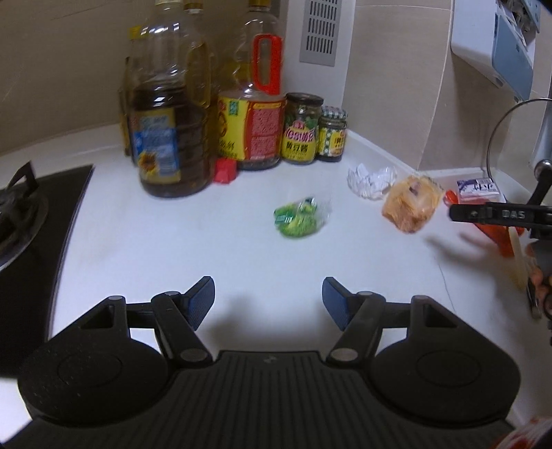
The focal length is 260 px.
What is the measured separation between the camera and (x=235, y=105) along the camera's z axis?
35.2 cm

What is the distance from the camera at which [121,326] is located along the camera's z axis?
6.9 centimetres

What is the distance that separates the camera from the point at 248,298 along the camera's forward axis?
226 mm

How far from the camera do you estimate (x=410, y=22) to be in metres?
0.273

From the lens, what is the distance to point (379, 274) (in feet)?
0.859

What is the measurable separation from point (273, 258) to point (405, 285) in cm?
15.2

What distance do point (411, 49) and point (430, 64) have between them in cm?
4.6

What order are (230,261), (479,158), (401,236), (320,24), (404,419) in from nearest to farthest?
(404,419)
(230,261)
(401,236)
(320,24)
(479,158)

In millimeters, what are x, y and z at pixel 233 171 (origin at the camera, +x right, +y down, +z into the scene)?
(-59, -72, 391)

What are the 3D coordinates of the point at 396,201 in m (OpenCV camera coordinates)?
(0.173, -0.024, 0.325)

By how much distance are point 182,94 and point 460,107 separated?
0.426 meters

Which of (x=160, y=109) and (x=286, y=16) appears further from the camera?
(x=286, y=16)

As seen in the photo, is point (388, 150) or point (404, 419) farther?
point (388, 150)

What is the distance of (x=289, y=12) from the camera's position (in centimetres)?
34.0

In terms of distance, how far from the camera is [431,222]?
1.151 ft

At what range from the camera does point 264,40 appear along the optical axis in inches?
12.00

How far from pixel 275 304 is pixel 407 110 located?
35.1cm

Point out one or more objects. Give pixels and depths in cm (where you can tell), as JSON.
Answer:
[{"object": "small green crumpled wrapper", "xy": [298, 219], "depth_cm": 28.8}, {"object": "black gas stove", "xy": [31, 221]}]
